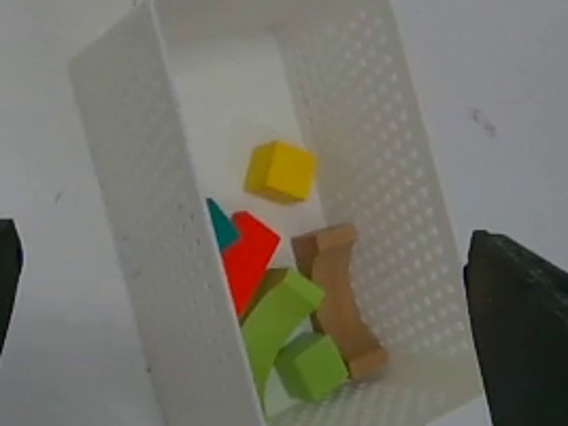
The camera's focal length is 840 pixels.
Quick one: in the image, is the yellow cube at (279,169) down or up from the wooden blocks at (275,318)?
a. up
b. down
a
If the gripper fingers can only open to 0.8 inches, is the yellow cube at (279,169) too wide to fit between them?
a. Yes
b. No
a
In image coordinates, must the white perforated box at (388,143) move up or down to reach the wooden blocks at (275,318)?
a. down
b. up
a
